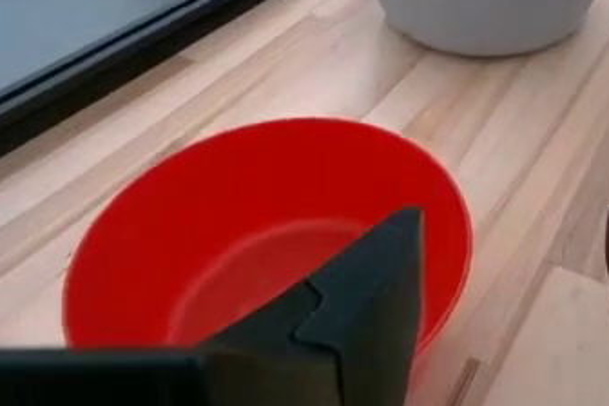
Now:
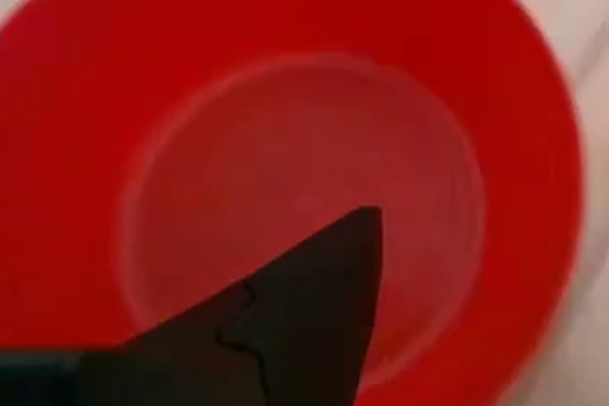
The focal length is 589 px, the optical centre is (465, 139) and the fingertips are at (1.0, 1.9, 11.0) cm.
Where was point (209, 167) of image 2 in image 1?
[236, 287]
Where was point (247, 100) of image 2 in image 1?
[264, 245]
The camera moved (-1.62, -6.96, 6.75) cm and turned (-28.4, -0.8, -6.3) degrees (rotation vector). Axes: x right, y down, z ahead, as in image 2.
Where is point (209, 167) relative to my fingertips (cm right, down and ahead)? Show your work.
Match in image 1: (236, 287)
Lens distortion: small
With the camera's turn undone = (236, 287) rotated by (28.4, 0.8, 6.3) degrees = (245, -37)
Parallax in y = -37 - 167 = -204 px
Pixels from centre = -37 - 139 = -176 px
Depth = (focal length * move down - pixels from centre * move ahead) / parallax = (589 * (-6.96) - (-176) * 6.75) / (-204) = (-4099.44 - (-1188)) / (-204) = -2911.44 / (-204) = 14.3 cm
Right of the camera = (x - centre x) * depth / focal length = (209 - 465) * 14.3 / 589 = -6.2 cm
Down from the camera = (y - centre y) * depth / focal length = (167 - 139) * 14.3 / 589 = 0.7 cm
Offset = (right, down, depth) - fingertips = (-6.2, 0.7, 14.3) - (1.0, 1.9, 11.0) = (-7.2, -1.2, 3.3) cm
Would closing now pinch that exact spot? no
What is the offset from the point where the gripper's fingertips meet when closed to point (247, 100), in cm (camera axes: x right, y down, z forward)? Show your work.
Match in image 1: (264, 245)
Lens distortion: small
With the camera's turn undone = (264, 245) rotated by (28.4, 0.8, 6.3) degrees = (270, -78)
Parallax in y = -78 - 100 = -178 px
Pixels from centre = -78 - 139 = -217 px
Depth = (focal length * move down - pixels from centre * move ahead) / parallax = (589 * (-6.96) - (-217) * 6.75) / (-178) = (-4099.44 - (-1464.75)) / (-178) = -2634.69 / (-178) = 14.8 cm
Right of the camera = (x - centre x) * depth / focal length = (247 - 465) * 14.8 / 589 = -5.5 cm
Down from the camera = (y - centre y) * depth / focal length = (100 - 139) * 14.8 / 589 = -1.0 cm
Offset = (right, down, depth) - fingertips = (-5.5, -1.0, 14.8) - (1.0, 1.9, 11.0) = (-6.5, -2.9, 3.8) cm
Would closing now pinch that exact spot? no
